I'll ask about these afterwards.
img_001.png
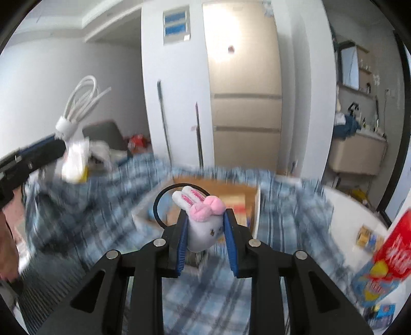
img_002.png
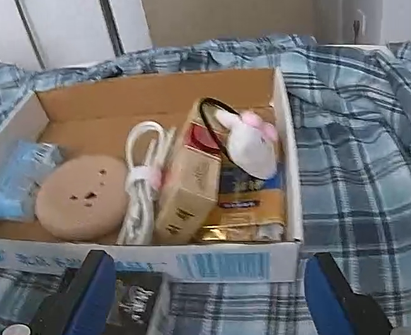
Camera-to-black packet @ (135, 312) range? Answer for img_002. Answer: Approx. 19.0 cm.
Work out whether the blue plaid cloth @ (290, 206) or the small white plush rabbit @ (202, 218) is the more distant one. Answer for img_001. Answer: The blue plaid cloth.
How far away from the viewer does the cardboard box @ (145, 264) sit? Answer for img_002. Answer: Approx. 21.0 cm.
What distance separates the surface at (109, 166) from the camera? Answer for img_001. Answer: Approx. 49.9 cm.
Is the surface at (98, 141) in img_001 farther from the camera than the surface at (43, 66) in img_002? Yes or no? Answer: No.
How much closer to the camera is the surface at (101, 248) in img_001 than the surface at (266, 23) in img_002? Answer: 85.9 cm.
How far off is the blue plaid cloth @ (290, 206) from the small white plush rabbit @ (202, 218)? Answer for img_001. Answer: Approx. 30.5 cm.
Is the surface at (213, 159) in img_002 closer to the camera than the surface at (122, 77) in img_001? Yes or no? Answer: Yes.
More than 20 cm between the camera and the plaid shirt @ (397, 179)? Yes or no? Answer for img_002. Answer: Yes.
